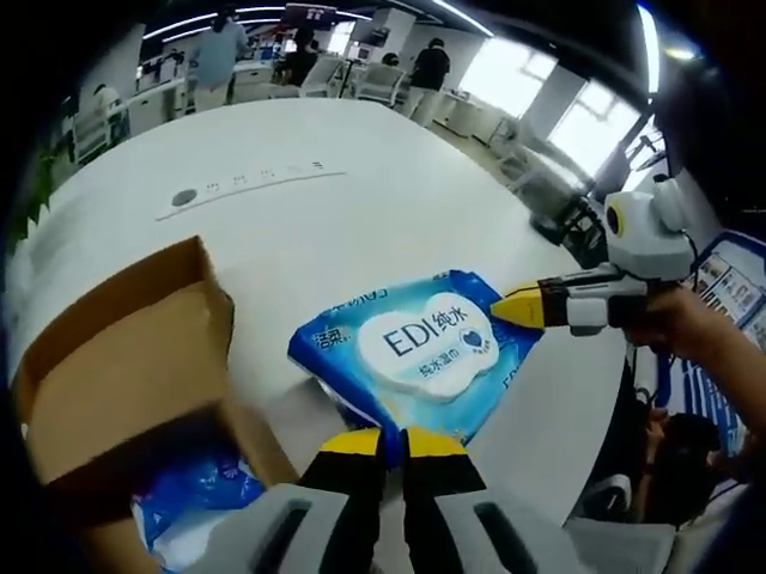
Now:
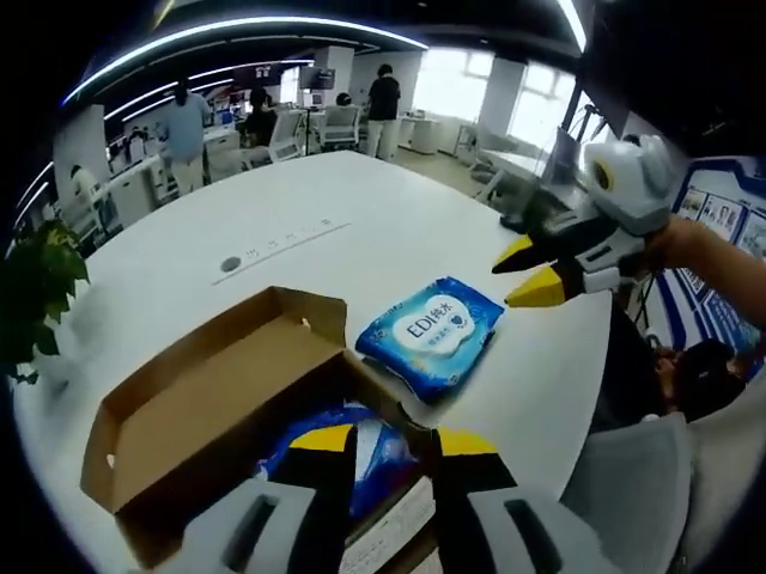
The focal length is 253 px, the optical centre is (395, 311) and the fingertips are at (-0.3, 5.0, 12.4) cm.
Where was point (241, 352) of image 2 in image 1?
[145, 322]
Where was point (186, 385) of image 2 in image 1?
[92, 354]
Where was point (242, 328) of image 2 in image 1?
[156, 288]
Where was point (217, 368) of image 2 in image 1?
[119, 341]
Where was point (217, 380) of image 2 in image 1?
[117, 359]
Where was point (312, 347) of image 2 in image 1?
[199, 355]
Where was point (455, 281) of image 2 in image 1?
[477, 279]
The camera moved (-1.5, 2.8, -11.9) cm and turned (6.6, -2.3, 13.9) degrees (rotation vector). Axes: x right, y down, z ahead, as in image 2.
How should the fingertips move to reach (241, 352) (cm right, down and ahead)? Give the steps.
Match in image 1: (145, 322)
Lens distortion: too large to triangulate
Depth ≈ 23.6 cm
Right of the camera ≈ -16.8 cm
Down from the camera ≈ 4.4 cm
From the fingertips = (right, down, depth) − fingertips = (-16.8, 4.4, 23.6) − (-0.3, 5.0, 12.4) = (-16.5, -0.6, 11.2) cm
Is that point where the fingertips would close? no
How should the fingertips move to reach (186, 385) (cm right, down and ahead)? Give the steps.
Match in image 1: (92, 354)
Lens distortion: too large to triangulate
Depth ≈ 19.8 cm
Right of the camera ≈ -23.1 cm
Down from the camera ≈ 8.2 cm
From the fingertips = (right, down, depth) − fingertips = (-23.1, 8.2, 19.8) − (-0.3, 5.0, 12.4) = (-22.8, 3.2, 7.4) cm
Is that point where the fingertips would close? no
